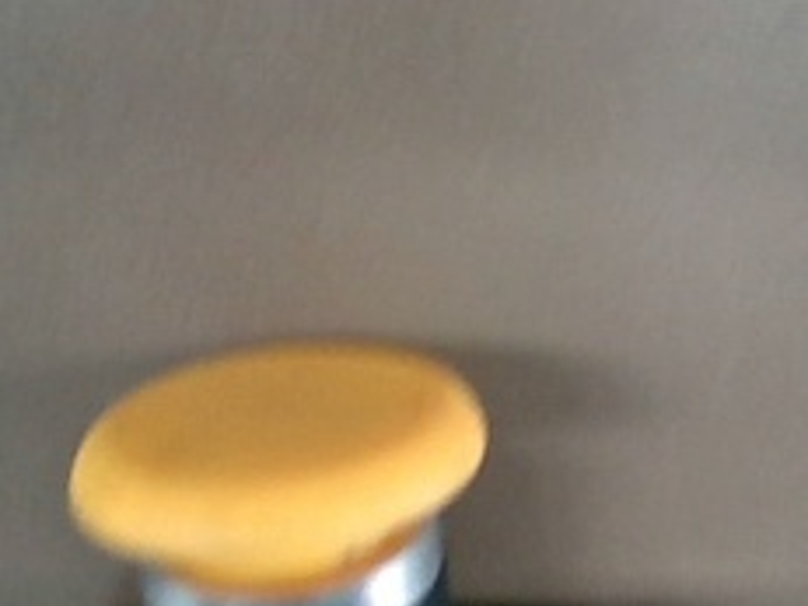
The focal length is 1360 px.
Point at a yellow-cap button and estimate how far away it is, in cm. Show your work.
Position in the image: (274, 467)
Opposite edges: (75, 469), (473, 469)
Apparent span = 473 - 75 = 398 px
Actual span: about 3.7 cm
Distance from the camera = focal length * actual span / apparent span = 1360 * 3.7 / 398 = 12.6 cm
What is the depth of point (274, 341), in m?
0.146
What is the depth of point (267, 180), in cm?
14.2
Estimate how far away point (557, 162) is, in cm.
14.1
